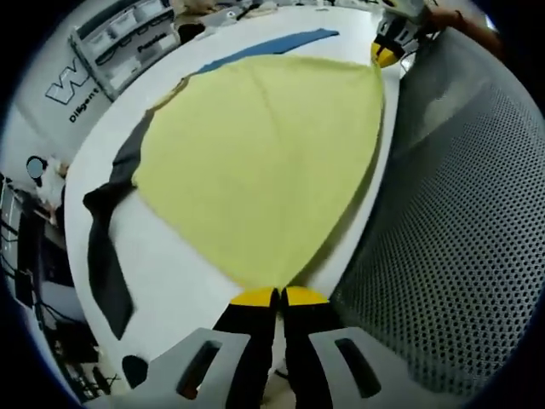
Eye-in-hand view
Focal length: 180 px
Given 3 inches, is pixel <266, 249> nearer the camera than that? Return a boolean.
=> false
How far off is pixel <234, 141> from whoever took this picture? (Unit: inches) Number only.
=> 7.5
how far away is pixel <389, 215> from the camera in this shot
(Unit: inches) Number only.
=> 5.3
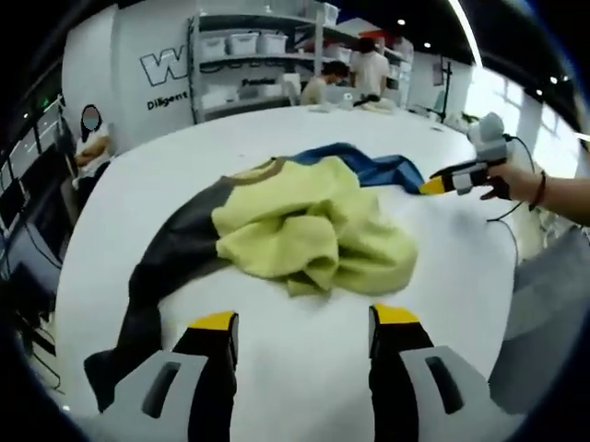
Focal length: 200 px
Given 5.5 inches, is pixel <401, 318> nearer the camera than that? Return a boolean.
=> true
How far off is pixel <453, 303> from whoever took this picture? (Unit: inches) Number only.
=> 6.2
how far away is pixel <220, 243> from the camera in this shot
(Unit: inches) Number only.
=> 7.8
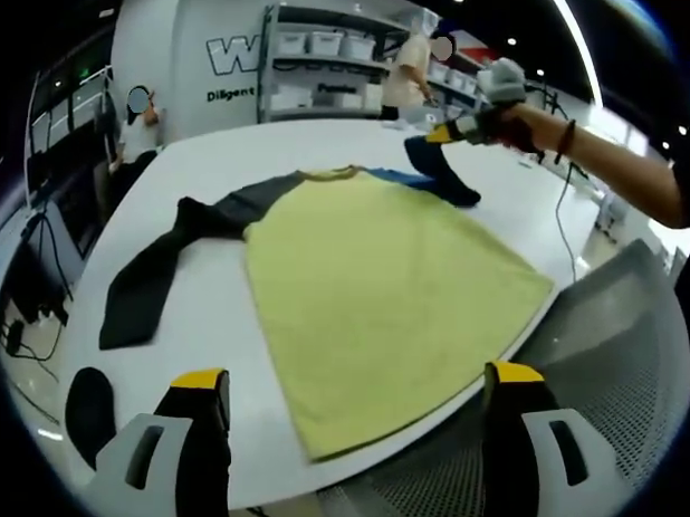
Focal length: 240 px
Given 30 inches, is pixel <468, 227> nearer the camera than that? Return a boolean.
=> true
How far off is pixel <472, 363> from whoever took this picture? (Unit: inches) Number only.
=> 6.8
how far away is pixel <390, 334> from the camera in this shot
(Unit: inches) Number only.
=> 7.7
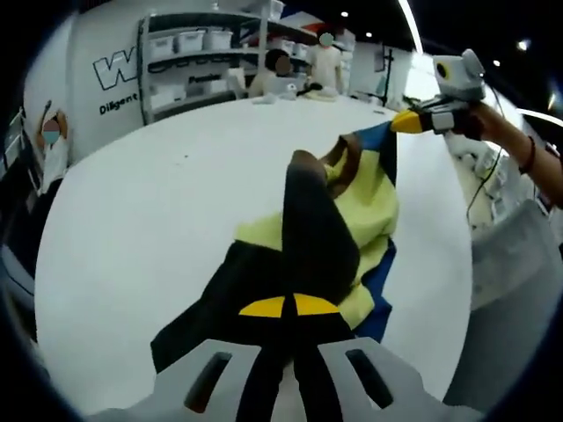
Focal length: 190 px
Given 90 inches, is pixel <393, 76> nearer the camera than that? Return a boolean.
=> false
How far off is pixel <143, 98> from whoever took this picture? (Unit: inches) Number only.
=> 57.4
how far away is pixel <252, 127> from the camera in this shot
(Unit: inches) Number only.
=> 20.9
